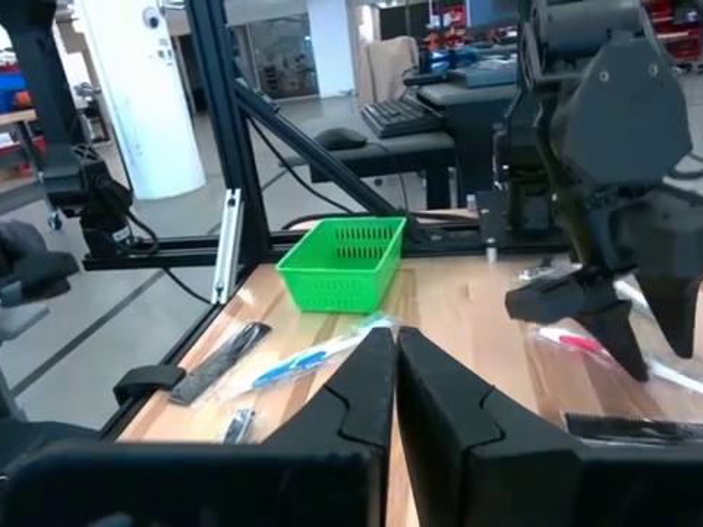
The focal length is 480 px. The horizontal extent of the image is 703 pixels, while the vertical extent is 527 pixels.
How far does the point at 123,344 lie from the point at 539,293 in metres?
2.207

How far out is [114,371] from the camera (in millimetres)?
1962

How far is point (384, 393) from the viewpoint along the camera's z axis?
0.072 m

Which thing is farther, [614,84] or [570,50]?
[570,50]

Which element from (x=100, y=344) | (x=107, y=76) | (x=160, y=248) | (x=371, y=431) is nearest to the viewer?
(x=371, y=431)

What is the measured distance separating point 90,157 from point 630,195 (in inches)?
25.19

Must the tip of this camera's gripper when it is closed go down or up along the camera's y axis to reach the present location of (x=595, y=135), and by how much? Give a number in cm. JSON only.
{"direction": "up", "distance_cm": 8.8}

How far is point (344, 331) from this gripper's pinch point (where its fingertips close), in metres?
0.366

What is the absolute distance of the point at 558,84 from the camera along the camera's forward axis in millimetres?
304

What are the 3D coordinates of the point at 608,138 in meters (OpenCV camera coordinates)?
(0.138, -0.067, 0.256)

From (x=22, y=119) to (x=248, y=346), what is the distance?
133.73 inches

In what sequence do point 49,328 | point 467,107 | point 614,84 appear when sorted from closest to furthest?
point 614,84 → point 467,107 → point 49,328

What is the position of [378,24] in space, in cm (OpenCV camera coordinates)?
(24.8, -219.9, 437.3)

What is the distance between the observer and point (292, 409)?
1.242ft

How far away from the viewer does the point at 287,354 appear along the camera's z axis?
449mm

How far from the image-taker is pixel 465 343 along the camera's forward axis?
1.414ft

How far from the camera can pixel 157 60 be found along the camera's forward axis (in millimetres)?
3688

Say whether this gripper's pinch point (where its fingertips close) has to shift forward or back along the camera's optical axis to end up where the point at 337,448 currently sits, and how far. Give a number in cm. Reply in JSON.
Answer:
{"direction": "back", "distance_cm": 5.5}

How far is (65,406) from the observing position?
1.784 m

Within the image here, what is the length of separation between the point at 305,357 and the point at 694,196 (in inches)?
12.39

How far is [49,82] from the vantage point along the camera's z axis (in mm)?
577

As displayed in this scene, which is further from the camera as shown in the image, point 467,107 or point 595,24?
point 467,107

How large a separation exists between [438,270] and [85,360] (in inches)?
79.03

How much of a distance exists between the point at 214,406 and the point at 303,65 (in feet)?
15.098

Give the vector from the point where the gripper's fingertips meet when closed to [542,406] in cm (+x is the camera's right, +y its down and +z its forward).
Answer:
(13.0, 8.5, 23.8)

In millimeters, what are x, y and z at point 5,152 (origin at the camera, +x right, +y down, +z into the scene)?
(-2533, -808, 3441)

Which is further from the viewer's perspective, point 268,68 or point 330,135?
point 268,68
